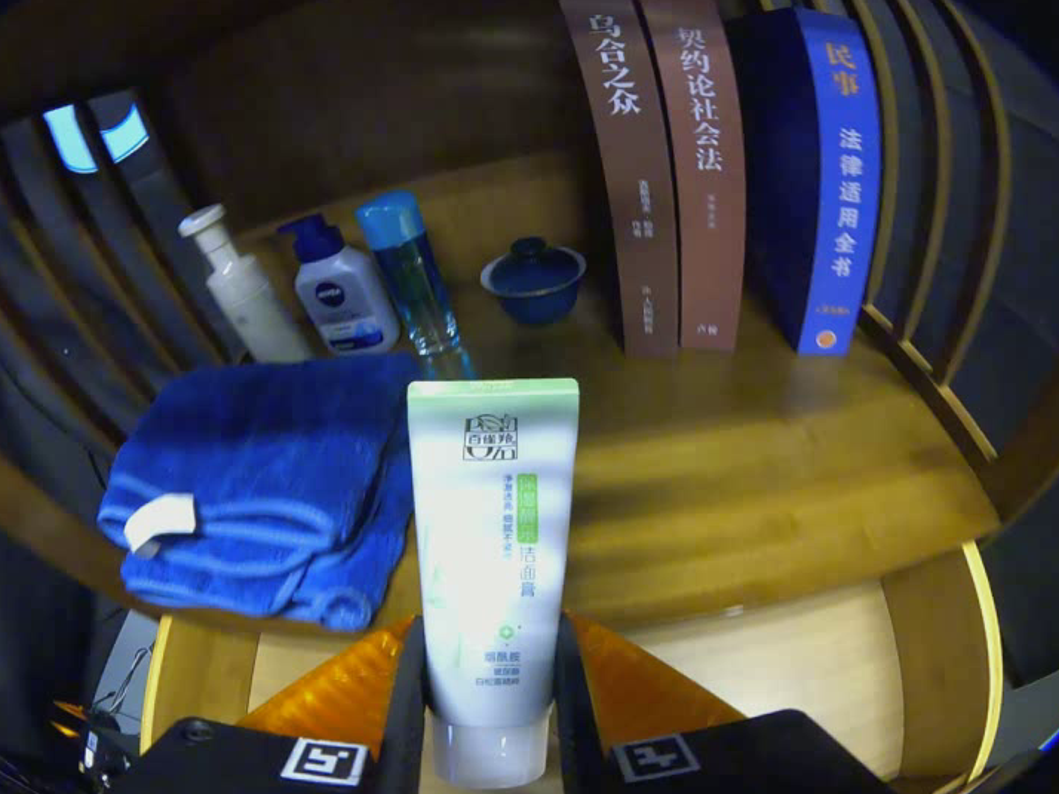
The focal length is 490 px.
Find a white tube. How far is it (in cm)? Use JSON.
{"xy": [491, 426], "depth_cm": 10.7}
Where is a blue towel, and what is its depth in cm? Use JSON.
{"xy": [267, 438], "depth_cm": 24.1}
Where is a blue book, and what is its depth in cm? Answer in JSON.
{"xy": [834, 171], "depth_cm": 16.9}
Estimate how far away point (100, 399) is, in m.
0.25
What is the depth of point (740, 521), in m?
0.21
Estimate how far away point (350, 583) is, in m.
0.21
